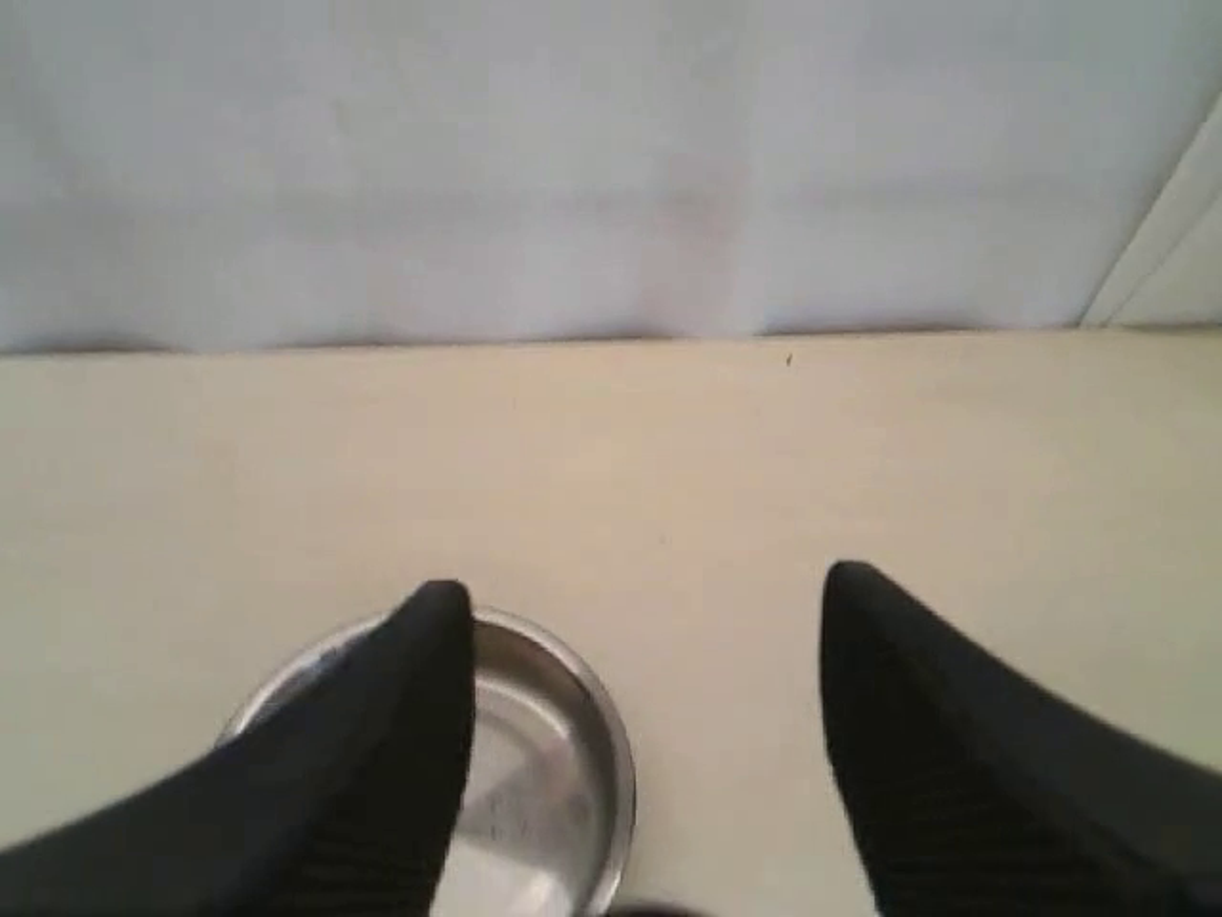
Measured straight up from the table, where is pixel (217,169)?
13.8 cm.
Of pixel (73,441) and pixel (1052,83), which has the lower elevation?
Pixel (73,441).
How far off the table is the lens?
42.9 cm.
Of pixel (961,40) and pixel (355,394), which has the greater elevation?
Pixel (961,40).
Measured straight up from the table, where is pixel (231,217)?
10.5 cm.
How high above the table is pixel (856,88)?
17.9 cm.
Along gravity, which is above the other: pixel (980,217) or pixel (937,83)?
Pixel (937,83).
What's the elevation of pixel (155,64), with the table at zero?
20.0 cm.
